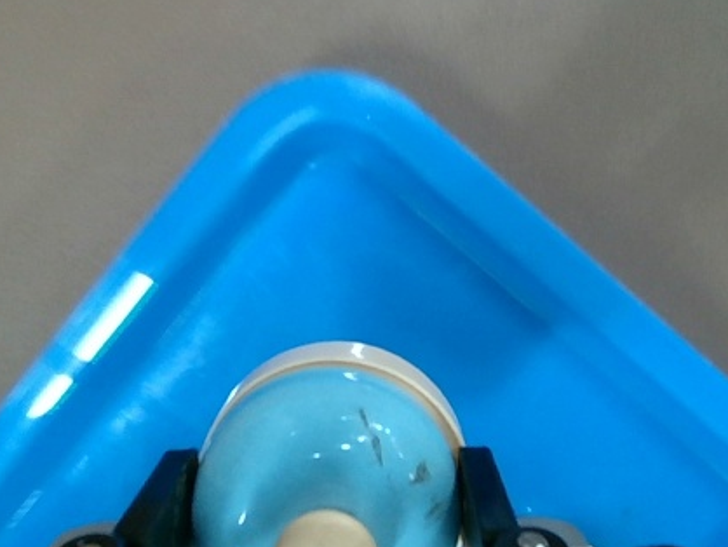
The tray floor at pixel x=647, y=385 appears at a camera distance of 210 millimeters.
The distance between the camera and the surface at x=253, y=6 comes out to 213 millimeters.
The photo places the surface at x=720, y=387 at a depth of 200 millimeters.
